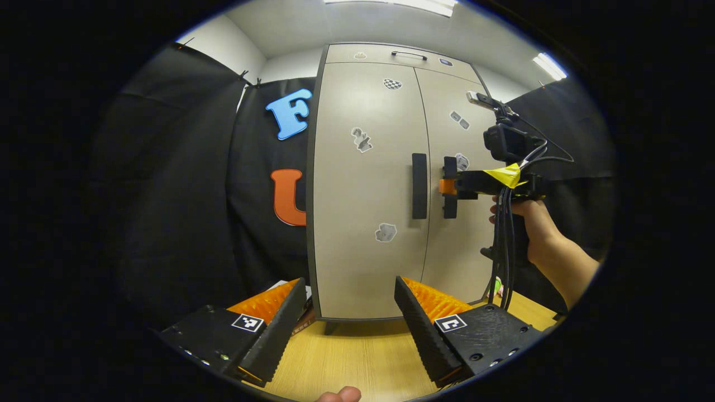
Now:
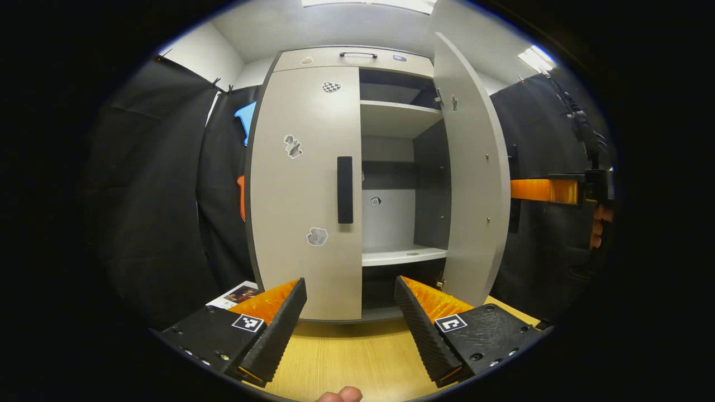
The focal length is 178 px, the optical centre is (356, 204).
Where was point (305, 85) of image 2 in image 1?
[365, 79]
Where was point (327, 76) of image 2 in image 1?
[386, 73]
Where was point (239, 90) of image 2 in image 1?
[268, 83]
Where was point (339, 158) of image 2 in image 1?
[414, 155]
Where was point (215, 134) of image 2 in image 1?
[246, 127]
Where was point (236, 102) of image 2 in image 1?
[265, 95]
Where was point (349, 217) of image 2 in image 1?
[424, 213]
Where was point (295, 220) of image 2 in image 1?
[364, 215]
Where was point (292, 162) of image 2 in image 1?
[362, 155]
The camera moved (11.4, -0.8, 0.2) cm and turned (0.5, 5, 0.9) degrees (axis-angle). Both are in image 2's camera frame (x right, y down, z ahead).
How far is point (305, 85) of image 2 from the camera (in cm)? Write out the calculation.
Match in image 1: (365, 79)
Lens distortion: too large to triangulate
Depth: about 34.0 cm
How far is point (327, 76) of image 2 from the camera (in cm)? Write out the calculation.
Match in image 1: (386, 73)
Lens distortion: too large to triangulate
Depth: about 34.5 cm
